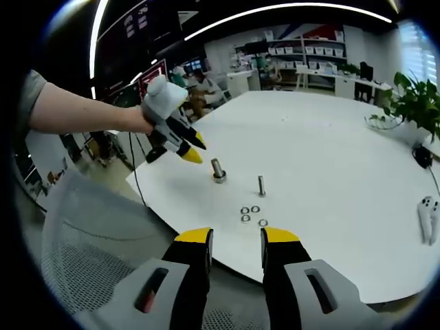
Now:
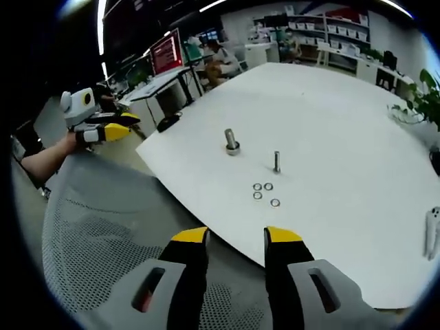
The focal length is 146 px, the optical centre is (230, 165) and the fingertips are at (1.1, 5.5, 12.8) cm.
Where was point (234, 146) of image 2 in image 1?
[221, 175]
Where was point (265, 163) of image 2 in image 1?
[250, 188]
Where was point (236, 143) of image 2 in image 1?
[222, 172]
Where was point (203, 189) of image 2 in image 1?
[193, 216]
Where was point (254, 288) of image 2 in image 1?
[252, 303]
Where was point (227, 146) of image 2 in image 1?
[214, 174]
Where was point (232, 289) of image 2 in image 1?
[231, 309]
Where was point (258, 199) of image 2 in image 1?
[247, 221]
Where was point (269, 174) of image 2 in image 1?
[255, 197]
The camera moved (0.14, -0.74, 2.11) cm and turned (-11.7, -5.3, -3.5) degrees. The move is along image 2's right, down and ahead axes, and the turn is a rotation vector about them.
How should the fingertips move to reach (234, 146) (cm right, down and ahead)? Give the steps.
In image 1: (221, 175)
Lens distortion: small
Without the rotation = (221, 175) rotated by (11.7, 5.3, 3.5) degrees = (235, 145)
Disparity in x = 235 − 234 = 1 px, too small to triangulate
Depth ≈ 35.9 cm
Right of the camera ≈ 1.0 cm
Down from the camera ≈ -4.5 cm
Offset = (right, down, depth) − fingertips = (1.0, -4.5, 35.9) − (1.1, 5.5, 12.8) = (-0.1, -10.0, 23.1) cm
Between the fingers? no
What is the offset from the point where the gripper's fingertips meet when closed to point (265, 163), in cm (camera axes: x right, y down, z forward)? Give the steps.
In image 1: (250, 188)
Lens distortion: small
Without the rotation = (250, 188) rotated by (11.7, 5.3, 3.5) degrees = (263, 160)
Disparity in y = 160 − 163 = -3 px, too small to triangulate
Depth ≈ 33.1 cm
Right of the camera = (x − centre x) × depth / focal length = (265 − 230) × 33.1 / 146 = 7.9 cm
Down from the camera = (y − centre y) × depth / focal length = (163 − 165) × 33.1 / 146 = -0.5 cm
Offset = (right, down, depth) − fingertips = (7.9, -0.5, 33.1) − (1.1, 5.5, 12.8) = (6.8, -6.0, 20.3) cm
Between the fingers? no
